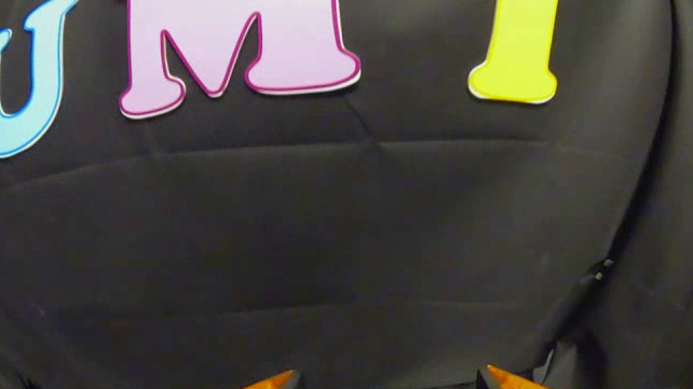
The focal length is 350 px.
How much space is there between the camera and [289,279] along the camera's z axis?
1.961 feet

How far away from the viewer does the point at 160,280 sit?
0.582 metres

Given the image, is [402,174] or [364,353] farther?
[364,353]

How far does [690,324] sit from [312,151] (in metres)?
0.797

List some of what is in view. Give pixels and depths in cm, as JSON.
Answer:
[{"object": "booth wall", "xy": [364, 247], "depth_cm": 58.0}]

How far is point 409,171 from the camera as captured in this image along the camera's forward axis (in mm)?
530

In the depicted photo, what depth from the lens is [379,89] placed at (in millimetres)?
476

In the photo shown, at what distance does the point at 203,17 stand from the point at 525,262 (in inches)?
28.90

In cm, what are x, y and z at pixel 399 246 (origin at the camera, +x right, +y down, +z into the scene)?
(8.9, 9.9, 58.3)

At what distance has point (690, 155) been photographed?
41.1 centimetres

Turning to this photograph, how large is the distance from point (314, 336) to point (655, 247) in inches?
29.03

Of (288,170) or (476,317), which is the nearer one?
(288,170)

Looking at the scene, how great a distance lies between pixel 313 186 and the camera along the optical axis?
532 millimetres

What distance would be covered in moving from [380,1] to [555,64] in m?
0.289

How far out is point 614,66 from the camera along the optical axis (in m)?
0.447

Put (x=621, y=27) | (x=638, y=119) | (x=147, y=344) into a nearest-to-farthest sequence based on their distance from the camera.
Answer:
(x=621, y=27), (x=638, y=119), (x=147, y=344)

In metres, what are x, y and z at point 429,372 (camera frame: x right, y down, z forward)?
(0.194, 0.500, 0.749)

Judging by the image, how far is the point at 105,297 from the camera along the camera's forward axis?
0.591 metres
